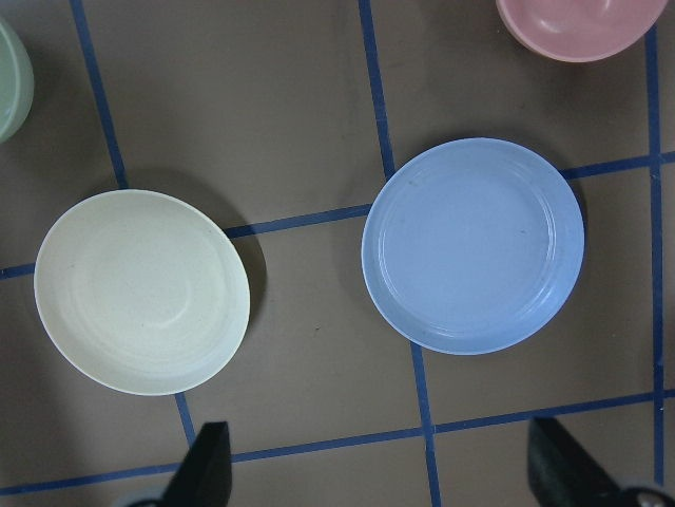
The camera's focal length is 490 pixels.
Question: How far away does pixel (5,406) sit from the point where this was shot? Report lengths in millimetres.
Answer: About 510 millimetres

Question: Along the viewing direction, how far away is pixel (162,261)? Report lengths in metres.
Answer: About 0.466 metres

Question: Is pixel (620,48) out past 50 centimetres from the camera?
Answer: No

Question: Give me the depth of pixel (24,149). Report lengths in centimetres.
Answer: About 44.8 centimetres

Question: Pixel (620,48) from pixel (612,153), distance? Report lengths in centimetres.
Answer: About 10.4 centimetres

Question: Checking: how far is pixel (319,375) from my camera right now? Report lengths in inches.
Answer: About 19.7 inches

